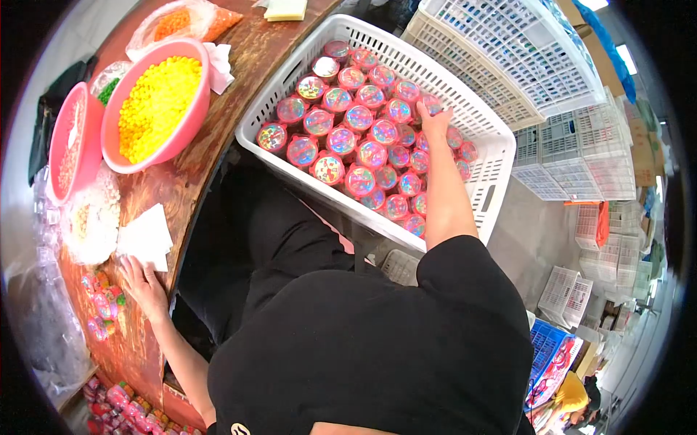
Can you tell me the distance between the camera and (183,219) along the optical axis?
327mm

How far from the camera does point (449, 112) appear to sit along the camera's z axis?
47.7cm

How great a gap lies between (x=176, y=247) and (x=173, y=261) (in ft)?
0.097

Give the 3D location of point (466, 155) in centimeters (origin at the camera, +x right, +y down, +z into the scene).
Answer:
(39.3, -20.9, 60.2)

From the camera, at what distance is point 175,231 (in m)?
0.325

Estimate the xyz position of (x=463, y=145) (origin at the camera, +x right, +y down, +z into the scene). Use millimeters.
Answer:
(387, -241, 602)

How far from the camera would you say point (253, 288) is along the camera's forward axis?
14.00 inches

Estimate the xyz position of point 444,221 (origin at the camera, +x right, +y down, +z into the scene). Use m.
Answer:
(0.177, 0.000, 0.355)

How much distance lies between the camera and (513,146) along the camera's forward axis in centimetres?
45.6

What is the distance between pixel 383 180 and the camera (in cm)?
58.2

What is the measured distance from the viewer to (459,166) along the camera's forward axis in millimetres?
606

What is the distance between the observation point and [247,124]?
0.375 meters

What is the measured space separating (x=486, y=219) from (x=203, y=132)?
65.1cm

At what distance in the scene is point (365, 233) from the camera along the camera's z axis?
104.8cm
